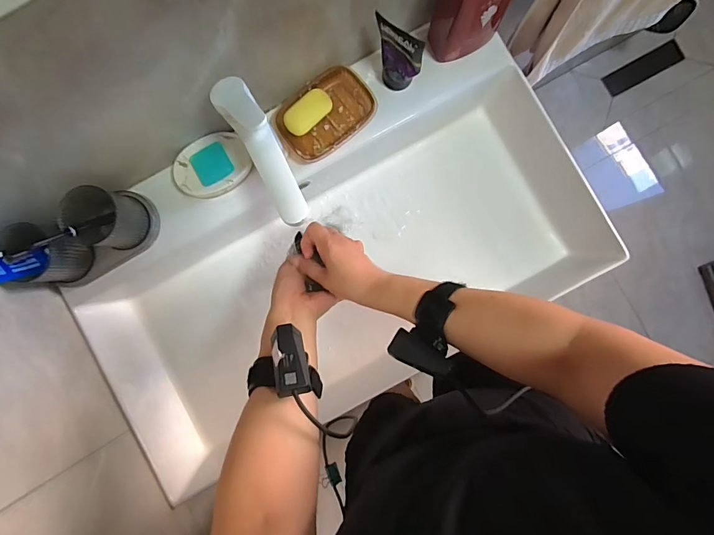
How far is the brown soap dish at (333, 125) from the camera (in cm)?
60.2
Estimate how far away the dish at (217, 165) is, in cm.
59.8
